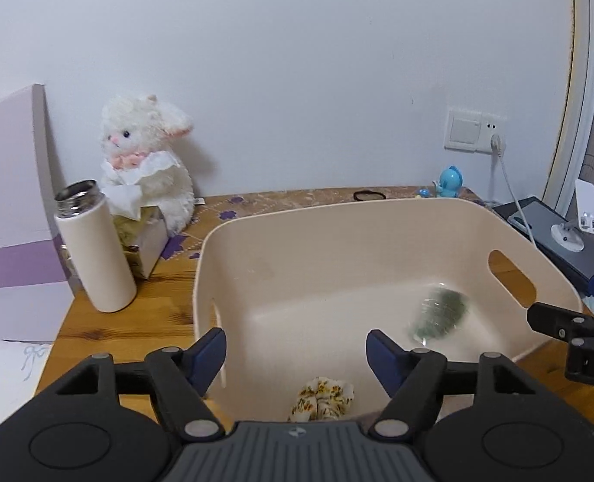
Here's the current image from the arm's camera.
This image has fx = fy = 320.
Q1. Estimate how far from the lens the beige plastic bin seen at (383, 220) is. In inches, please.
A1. 12.8

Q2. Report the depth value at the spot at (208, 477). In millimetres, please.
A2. 43

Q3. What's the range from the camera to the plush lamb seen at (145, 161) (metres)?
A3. 0.418

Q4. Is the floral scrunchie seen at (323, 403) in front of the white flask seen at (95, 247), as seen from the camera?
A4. yes

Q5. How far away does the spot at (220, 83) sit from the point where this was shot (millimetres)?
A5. 484

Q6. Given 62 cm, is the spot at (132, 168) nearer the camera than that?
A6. yes

